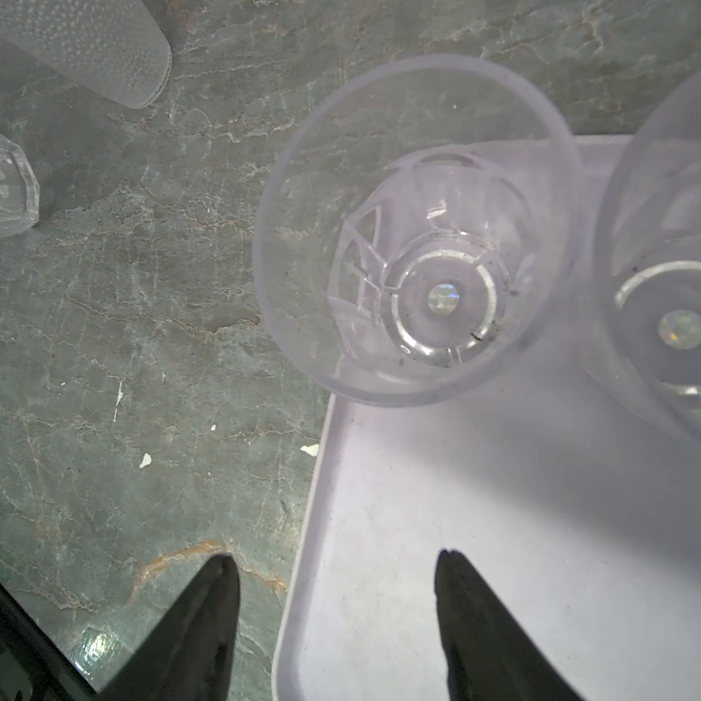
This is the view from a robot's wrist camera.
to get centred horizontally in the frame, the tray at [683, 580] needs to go left.
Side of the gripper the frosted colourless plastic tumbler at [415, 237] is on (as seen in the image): right
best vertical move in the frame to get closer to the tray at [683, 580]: down
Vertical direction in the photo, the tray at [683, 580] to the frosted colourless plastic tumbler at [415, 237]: up.
